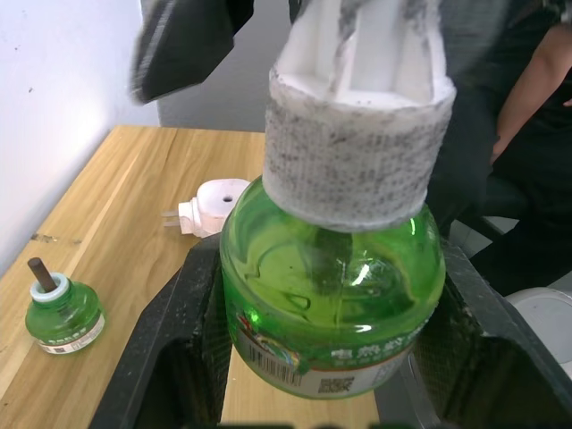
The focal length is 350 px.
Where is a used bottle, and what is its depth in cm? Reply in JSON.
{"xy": [62, 313], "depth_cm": 23.6}
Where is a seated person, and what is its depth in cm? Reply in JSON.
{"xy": [527, 134], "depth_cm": 81.3}
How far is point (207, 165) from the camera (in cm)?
43.1
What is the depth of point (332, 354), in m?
0.058
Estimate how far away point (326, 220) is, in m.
0.053
